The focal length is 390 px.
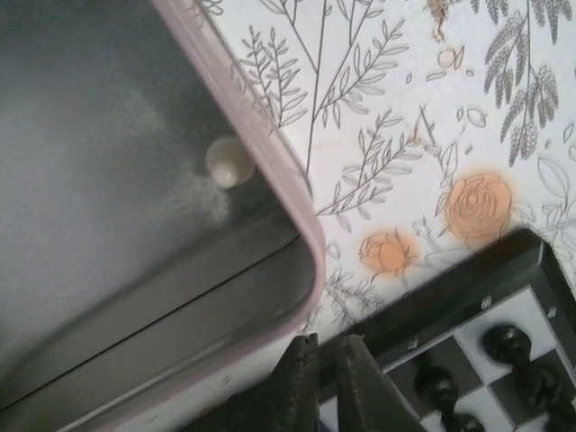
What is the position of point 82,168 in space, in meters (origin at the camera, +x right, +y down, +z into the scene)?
(-0.067, -0.016, 0.133)

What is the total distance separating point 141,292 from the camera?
148 mm

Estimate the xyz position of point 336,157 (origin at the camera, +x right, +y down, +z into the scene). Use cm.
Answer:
(1.7, -2.1, 13.6)

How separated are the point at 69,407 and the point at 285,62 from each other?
0.535ft

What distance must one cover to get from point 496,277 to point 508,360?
0.03 m

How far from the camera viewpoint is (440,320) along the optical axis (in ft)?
0.47

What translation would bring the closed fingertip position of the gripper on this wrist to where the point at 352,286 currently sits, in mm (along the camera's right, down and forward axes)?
(16, -6, 59)

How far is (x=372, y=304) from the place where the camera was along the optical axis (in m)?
0.16

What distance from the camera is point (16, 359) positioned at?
159mm

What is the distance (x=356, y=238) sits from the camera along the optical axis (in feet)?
0.48

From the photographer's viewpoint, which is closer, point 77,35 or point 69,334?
point 77,35

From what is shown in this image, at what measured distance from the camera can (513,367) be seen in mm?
144

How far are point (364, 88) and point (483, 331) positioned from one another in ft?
0.33

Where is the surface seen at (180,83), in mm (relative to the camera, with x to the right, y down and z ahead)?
(-33, -41, 123)

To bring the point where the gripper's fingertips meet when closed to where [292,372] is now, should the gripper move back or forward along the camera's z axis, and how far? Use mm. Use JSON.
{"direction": "back", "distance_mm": 24}

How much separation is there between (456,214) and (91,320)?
0.14 m

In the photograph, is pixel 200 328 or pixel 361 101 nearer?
pixel 361 101

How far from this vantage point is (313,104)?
0.13 meters

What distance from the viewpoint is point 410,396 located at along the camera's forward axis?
0.15 meters

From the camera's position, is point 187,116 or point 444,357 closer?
point 187,116

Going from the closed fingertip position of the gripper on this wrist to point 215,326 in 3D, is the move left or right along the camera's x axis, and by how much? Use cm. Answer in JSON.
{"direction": "left", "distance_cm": 3.7}

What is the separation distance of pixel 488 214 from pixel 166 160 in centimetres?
11.9

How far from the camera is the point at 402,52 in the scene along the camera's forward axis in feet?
0.41

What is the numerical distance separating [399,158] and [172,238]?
0.09 meters

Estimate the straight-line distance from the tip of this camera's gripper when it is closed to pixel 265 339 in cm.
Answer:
6.3
